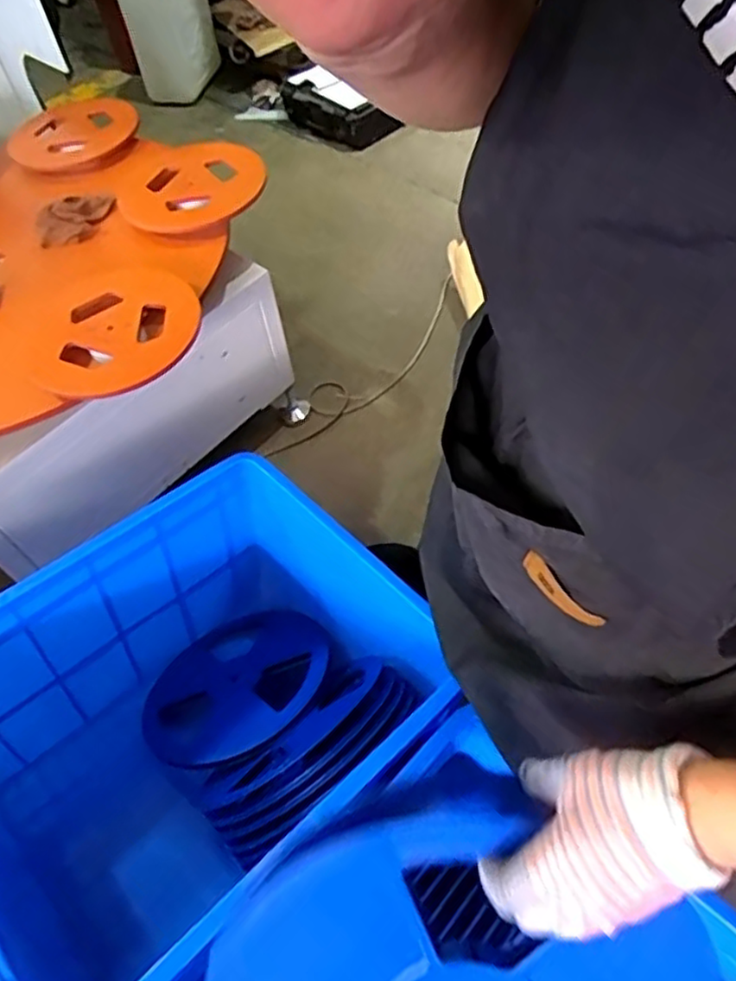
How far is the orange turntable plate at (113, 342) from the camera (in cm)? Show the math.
Endpoints: (27, 365), (198, 299)
Physical span ≈ 28.3 cm
Apparent span = √((198 - 27)² + (365 - 299)²) = 183 px
Focal length ≈ 670 px
Distance from the camera = focal length × physical span / apparent span = 670 × 28.3 / 183 = 103.6 cm
